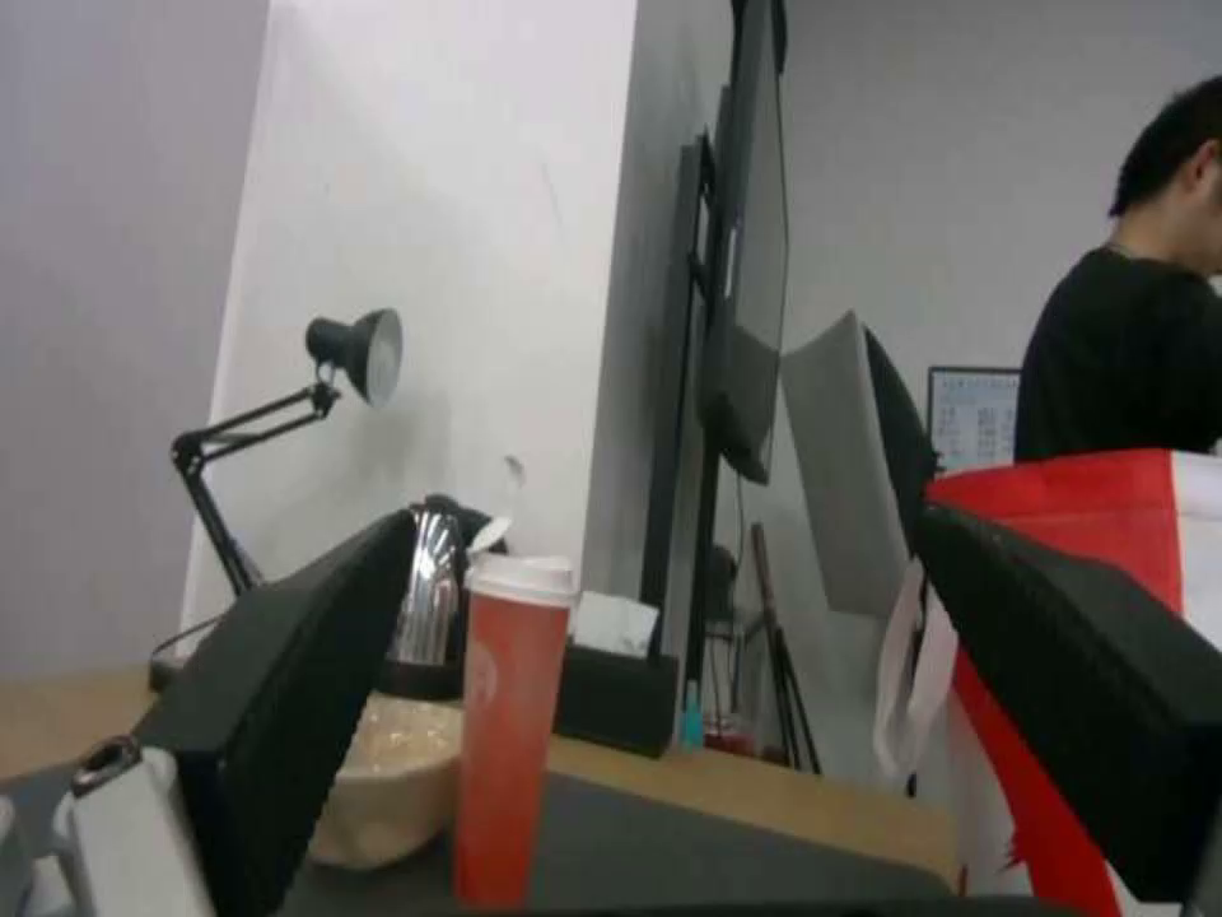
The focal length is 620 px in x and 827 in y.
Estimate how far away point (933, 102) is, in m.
3.098
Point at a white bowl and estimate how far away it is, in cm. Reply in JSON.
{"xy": [392, 797], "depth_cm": 44.7}
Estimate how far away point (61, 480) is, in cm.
109.8
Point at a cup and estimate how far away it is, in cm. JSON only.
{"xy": [519, 594], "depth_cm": 44.2}
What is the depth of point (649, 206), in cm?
122.8
